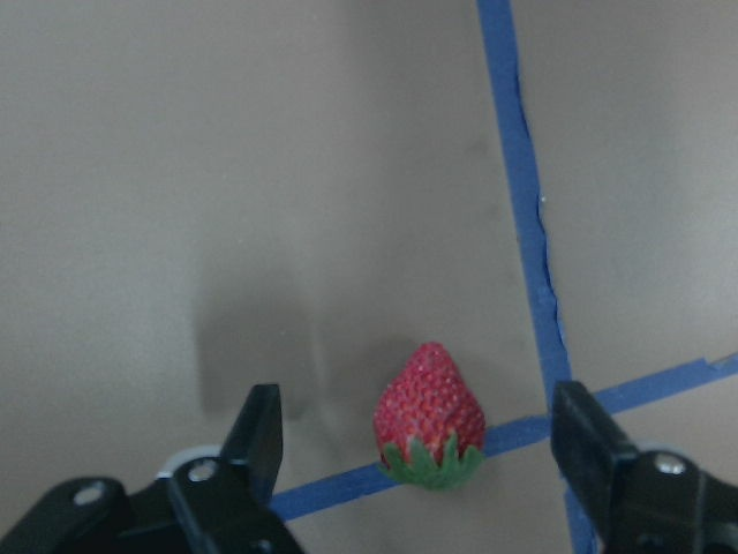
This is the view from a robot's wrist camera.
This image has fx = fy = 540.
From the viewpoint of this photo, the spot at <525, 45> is 15.6 cm away.
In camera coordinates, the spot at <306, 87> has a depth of 14.7 cm.
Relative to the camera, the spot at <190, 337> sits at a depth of 15.2 cm.
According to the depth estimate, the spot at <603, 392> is 17.9 cm from the camera.
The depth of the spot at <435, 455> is 14.0 cm.
